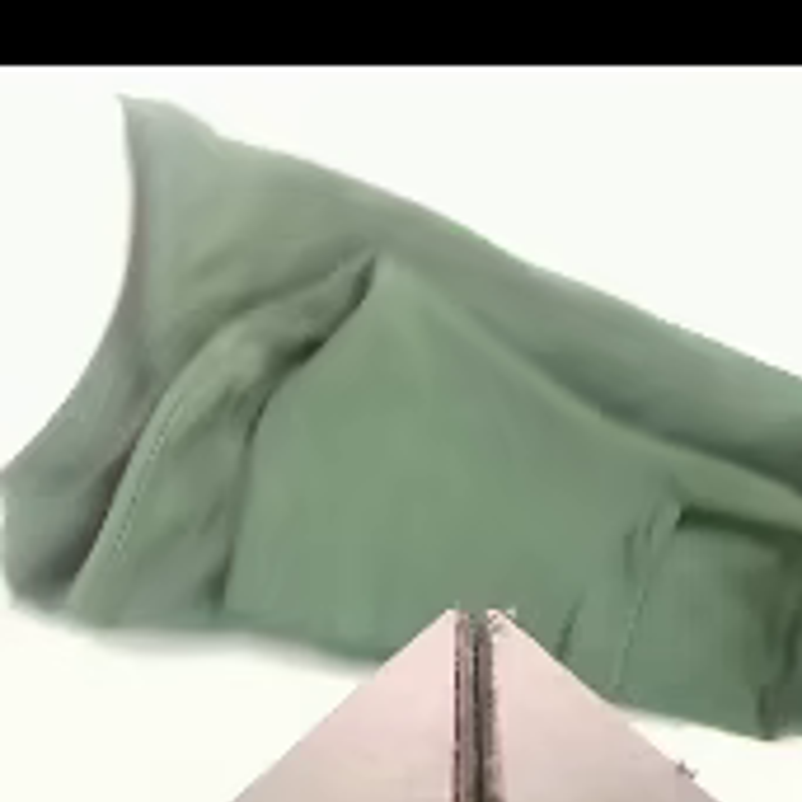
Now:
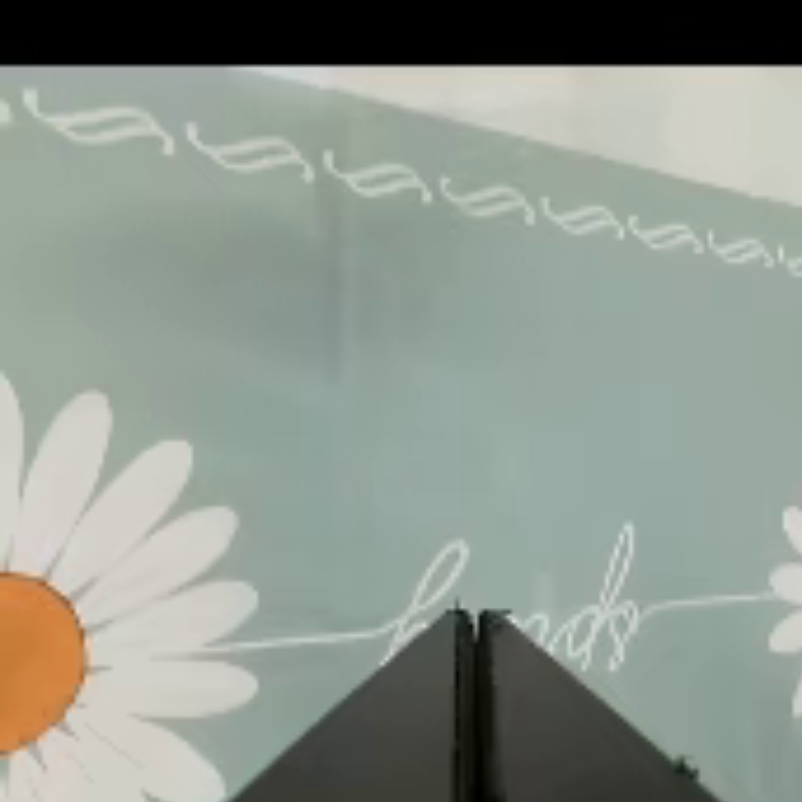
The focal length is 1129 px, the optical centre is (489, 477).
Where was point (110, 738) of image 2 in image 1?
out of view
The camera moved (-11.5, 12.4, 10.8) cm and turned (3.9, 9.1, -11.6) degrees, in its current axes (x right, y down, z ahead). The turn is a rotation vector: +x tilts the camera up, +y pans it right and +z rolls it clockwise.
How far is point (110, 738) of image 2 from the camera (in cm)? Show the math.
Same point in image 1: out of view, so can't triangulate
Estimated depth ≈ 24.7 cm
